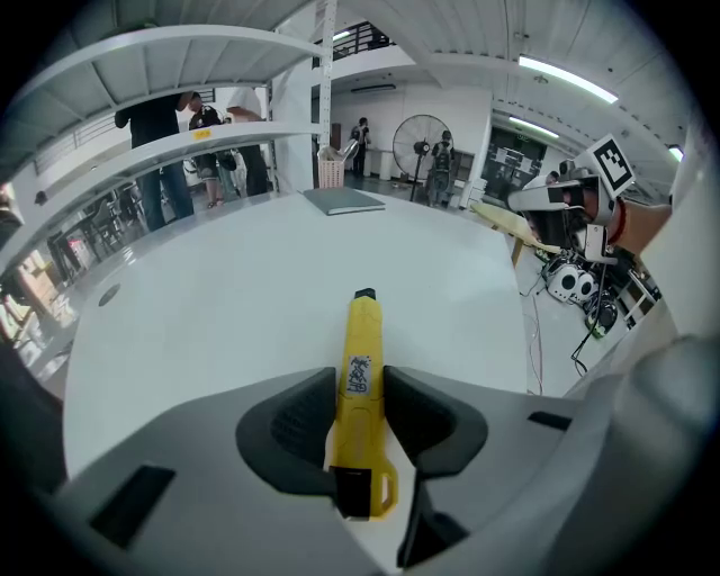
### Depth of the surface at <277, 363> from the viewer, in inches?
4.7 in

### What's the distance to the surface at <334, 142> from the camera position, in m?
3.413 m

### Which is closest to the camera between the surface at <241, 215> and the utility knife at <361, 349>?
the utility knife at <361, 349>

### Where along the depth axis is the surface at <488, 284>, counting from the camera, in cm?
20.9 cm

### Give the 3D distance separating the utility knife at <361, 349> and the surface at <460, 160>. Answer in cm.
496.6 cm

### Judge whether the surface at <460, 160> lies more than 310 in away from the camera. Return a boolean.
false

